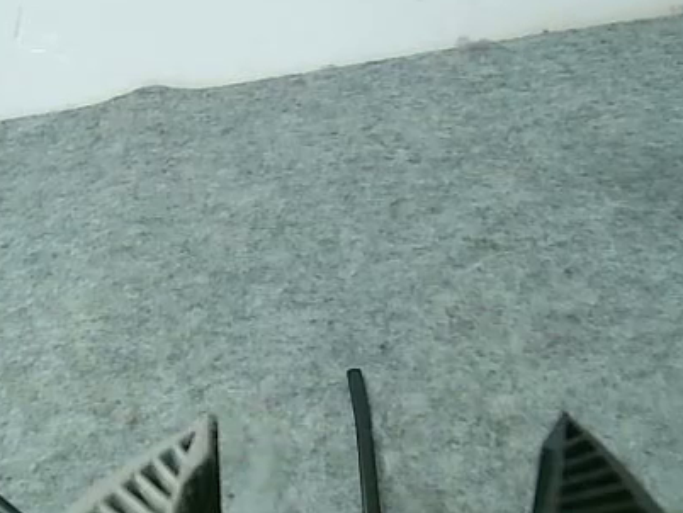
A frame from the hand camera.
Which of the point at (209,56) and the point at (454,245) is at the front, depth-wise?
the point at (454,245)
Tell me whether the point at (155,507) is closer to the camera than the point at (428,287).
yes
depth check: the point at (123,155) beyond the point at (73,386)?
yes
Tell me the distance between the camera and the point at (512,276). Answer in cm.
30.8 cm
How far do you reckon the point at (512,276) is from the point at (428,287) (cm)?
3.3 cm
